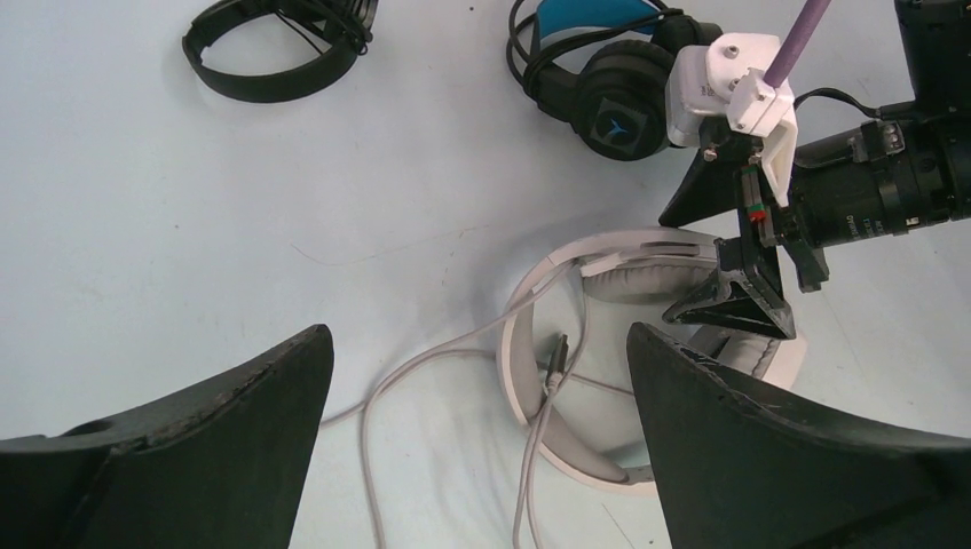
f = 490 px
If you cut the picture in two and binned the half with the straddled ear cup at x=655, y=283, which half, right or left, did you bin?
=> right
If I draw an arrow from the gripper to the straddled ear cup, does it point right or left?
=> right
